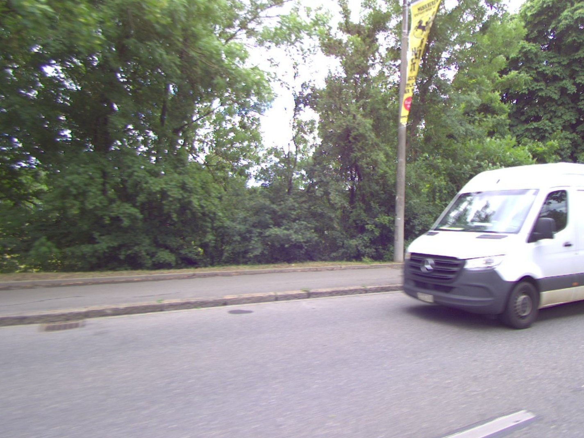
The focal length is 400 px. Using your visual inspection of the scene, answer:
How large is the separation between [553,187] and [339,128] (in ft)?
19.1

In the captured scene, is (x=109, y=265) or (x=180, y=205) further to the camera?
(x=180, y=205)

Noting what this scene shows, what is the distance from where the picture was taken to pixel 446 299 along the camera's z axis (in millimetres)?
7423

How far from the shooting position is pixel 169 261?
1109cm

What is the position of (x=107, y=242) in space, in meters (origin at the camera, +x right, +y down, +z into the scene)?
(-4.57, 0.56, 10.34)

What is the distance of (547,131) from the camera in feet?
68.0

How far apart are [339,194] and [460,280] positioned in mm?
5794

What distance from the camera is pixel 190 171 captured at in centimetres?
1060

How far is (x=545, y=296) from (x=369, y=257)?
6791 mm

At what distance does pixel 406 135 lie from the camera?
14.6 metres

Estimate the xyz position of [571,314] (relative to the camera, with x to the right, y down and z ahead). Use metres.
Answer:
(4.60, 1.51, 6.36)

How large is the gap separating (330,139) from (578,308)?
7.83 metres

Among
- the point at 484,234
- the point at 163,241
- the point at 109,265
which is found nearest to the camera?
the point at 484,234

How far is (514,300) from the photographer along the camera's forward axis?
589 centimetres

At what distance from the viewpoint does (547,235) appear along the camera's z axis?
6.11 metres

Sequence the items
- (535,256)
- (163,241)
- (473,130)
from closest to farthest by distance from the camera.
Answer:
1. (535,256)
2. (163,241)
3. (473,130)

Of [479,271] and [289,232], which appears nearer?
[479,271]

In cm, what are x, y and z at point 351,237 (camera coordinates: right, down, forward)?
(185, 56, 1248)

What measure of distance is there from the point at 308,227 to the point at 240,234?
200 cm

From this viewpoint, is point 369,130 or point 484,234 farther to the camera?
point 369,130

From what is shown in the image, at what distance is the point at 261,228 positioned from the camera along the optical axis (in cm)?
1161

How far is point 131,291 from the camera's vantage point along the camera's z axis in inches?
280

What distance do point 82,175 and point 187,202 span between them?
2.76 m
